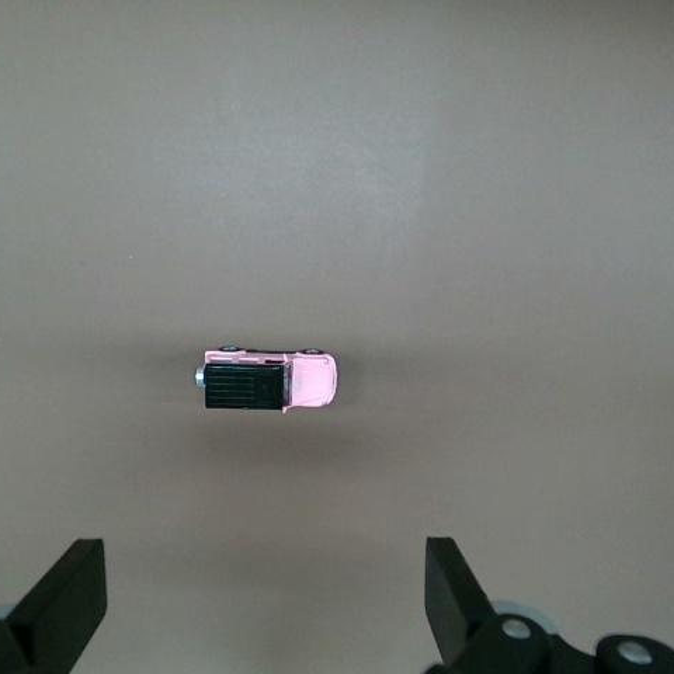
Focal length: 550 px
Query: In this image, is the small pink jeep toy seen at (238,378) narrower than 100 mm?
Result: Yes
